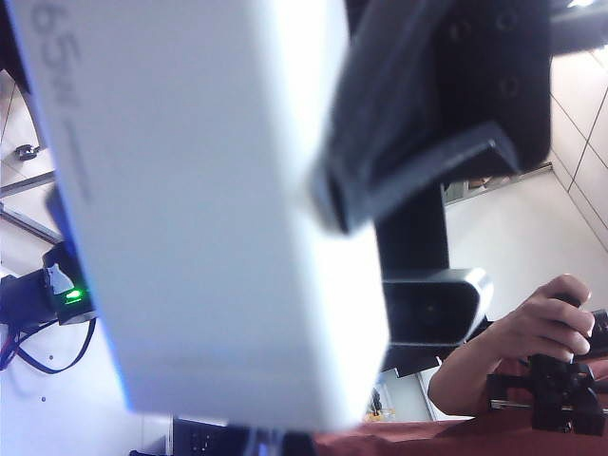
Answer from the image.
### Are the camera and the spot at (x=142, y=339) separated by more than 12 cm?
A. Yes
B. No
B. No

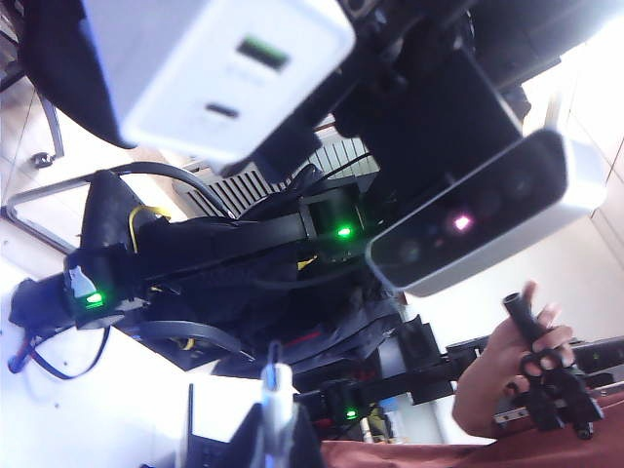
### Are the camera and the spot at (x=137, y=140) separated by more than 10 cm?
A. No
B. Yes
A. No

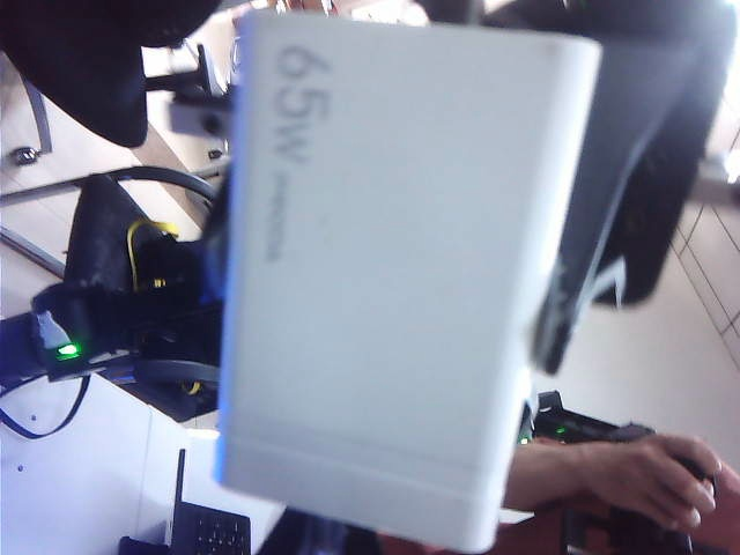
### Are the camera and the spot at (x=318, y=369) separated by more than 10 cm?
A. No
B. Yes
A. No

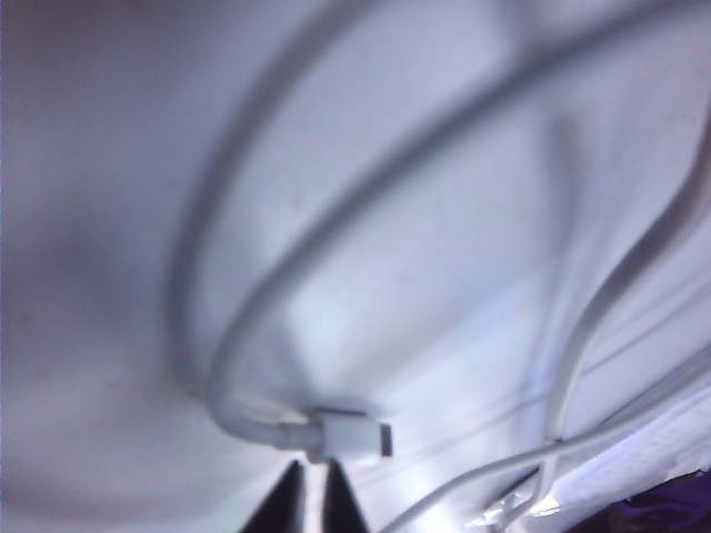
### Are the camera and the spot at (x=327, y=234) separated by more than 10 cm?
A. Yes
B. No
B. No

